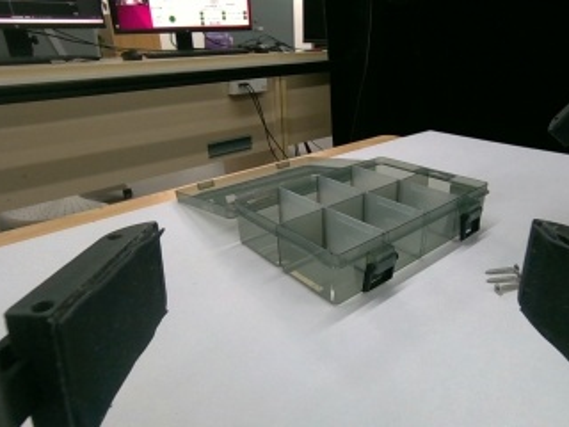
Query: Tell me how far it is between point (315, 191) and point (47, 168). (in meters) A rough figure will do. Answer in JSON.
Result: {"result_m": 1.2}
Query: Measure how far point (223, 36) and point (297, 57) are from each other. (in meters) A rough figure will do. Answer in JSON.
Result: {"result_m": 0.6}
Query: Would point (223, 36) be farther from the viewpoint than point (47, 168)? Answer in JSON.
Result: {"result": true}
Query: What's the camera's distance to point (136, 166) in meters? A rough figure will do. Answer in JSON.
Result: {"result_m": 1.4}
